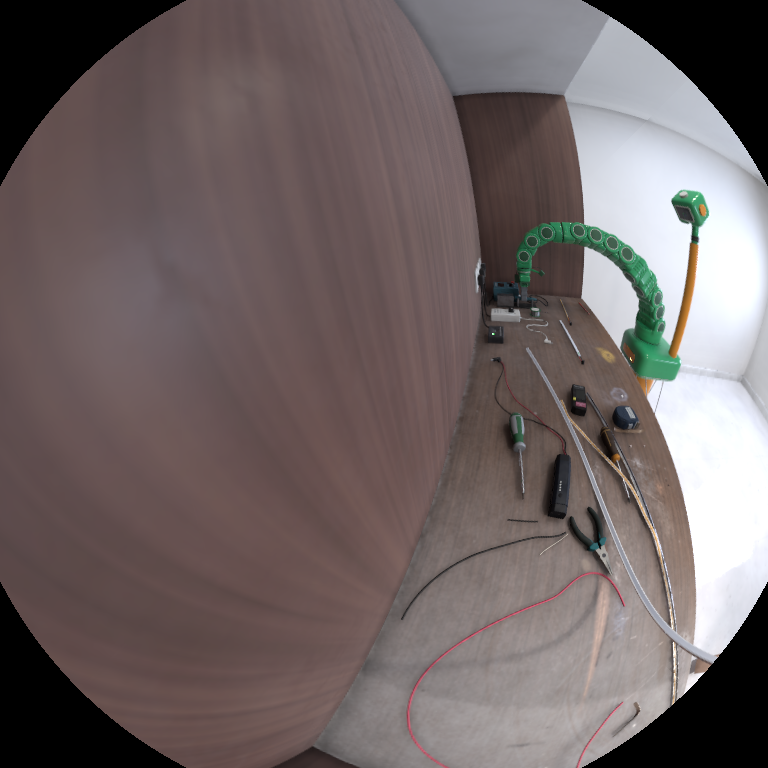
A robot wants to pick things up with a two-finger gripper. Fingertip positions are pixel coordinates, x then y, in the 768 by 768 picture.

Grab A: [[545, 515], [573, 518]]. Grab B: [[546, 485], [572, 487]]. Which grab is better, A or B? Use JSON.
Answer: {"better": "B", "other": "off_balance"}

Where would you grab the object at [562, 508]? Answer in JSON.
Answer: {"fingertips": [[546, 485], [572, 488]]}

